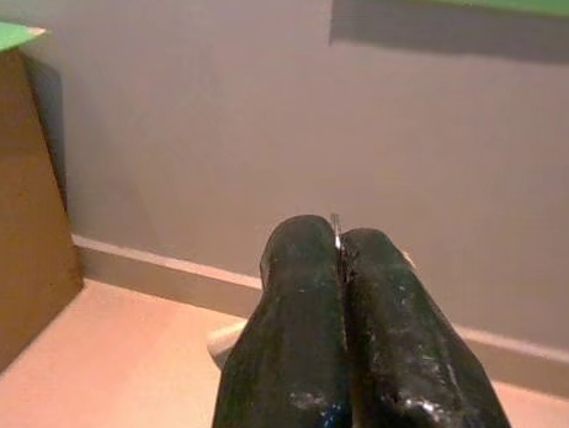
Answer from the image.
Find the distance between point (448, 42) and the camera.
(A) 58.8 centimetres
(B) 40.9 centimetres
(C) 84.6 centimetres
A
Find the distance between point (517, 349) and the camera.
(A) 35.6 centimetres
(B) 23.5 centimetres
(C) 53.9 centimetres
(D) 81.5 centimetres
D
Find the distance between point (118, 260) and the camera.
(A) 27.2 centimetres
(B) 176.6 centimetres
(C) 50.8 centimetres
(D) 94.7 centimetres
D
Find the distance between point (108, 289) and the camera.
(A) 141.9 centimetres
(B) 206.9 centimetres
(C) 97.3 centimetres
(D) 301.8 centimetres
C
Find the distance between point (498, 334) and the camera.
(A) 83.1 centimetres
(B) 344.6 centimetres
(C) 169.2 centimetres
A
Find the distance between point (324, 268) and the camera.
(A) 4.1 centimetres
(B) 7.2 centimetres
B
